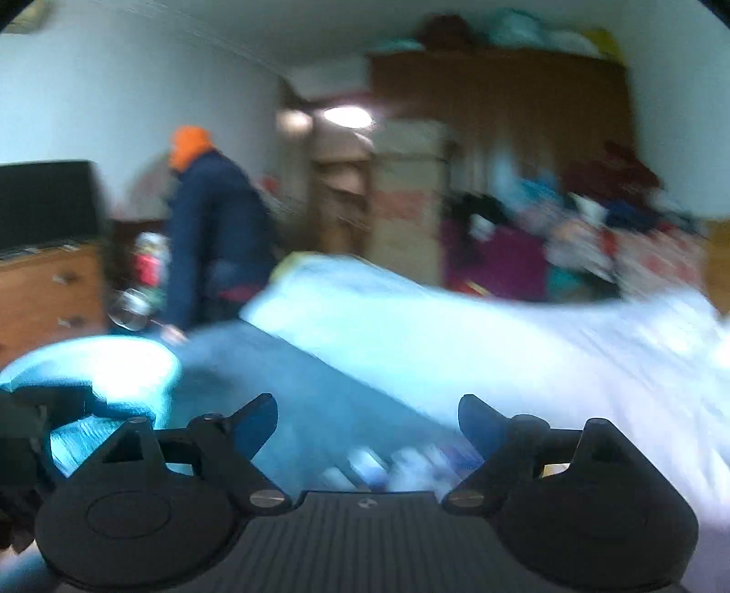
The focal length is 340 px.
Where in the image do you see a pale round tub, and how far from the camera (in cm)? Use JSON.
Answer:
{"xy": [101, 370], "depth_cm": 50.8}

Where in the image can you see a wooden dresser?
(46, 292)

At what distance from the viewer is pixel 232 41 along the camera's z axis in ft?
6.968

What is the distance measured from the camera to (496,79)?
6.105 ft

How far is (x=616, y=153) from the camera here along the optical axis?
1420 mm

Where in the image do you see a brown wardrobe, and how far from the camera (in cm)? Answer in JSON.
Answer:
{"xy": [502, 91], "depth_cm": 187.1}

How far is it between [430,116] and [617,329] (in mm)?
2089

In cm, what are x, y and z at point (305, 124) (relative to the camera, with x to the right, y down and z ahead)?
(-62.0, -193.3, 308.2)

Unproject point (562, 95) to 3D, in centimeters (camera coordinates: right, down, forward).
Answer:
(137.1, -151.0, 170.2)

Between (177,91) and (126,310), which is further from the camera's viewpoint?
(177,91)

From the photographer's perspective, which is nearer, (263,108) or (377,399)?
(377,399)

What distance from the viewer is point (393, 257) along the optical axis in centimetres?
198.0

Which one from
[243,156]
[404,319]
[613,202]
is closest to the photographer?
[404,319]

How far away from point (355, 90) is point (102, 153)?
221.4cm

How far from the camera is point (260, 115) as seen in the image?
108.83 inches

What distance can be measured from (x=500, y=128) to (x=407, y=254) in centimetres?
114.9

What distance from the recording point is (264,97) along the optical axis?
2.760m

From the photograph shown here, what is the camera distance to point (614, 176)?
1.391 meters

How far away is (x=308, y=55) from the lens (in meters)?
2.523

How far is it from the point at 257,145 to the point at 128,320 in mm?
2056
